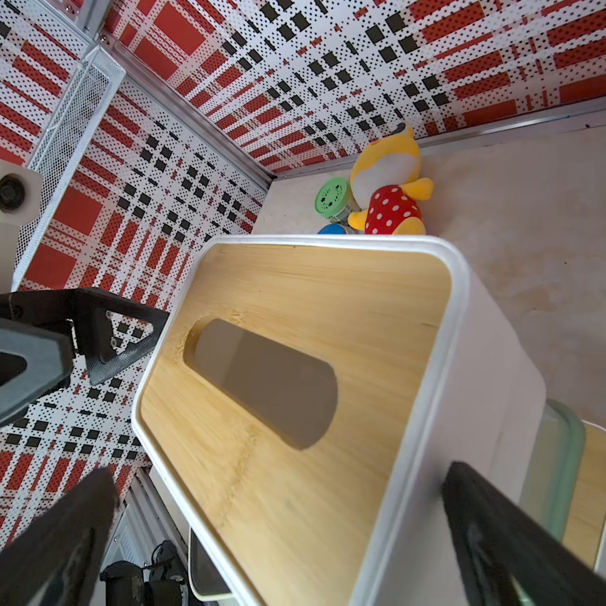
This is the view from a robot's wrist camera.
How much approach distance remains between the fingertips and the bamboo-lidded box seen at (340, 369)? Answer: 3.3 centimeters
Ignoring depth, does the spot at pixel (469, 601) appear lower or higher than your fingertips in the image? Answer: lower
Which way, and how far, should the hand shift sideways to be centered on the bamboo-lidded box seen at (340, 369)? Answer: right 2.3 centimeters
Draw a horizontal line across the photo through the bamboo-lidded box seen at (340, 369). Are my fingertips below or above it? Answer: below
